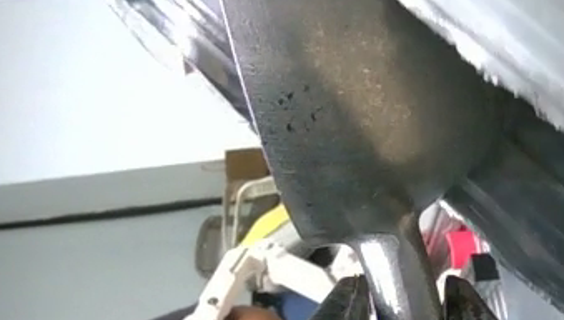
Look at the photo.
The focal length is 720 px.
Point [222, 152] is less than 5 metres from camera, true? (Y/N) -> Y
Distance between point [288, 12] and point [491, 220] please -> ~0.049 metres
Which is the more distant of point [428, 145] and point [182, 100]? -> point [182, 100]
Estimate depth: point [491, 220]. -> ~0.119 metres
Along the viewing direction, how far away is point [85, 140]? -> ~2.812 metres
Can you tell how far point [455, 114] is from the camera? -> ~0.106 metres
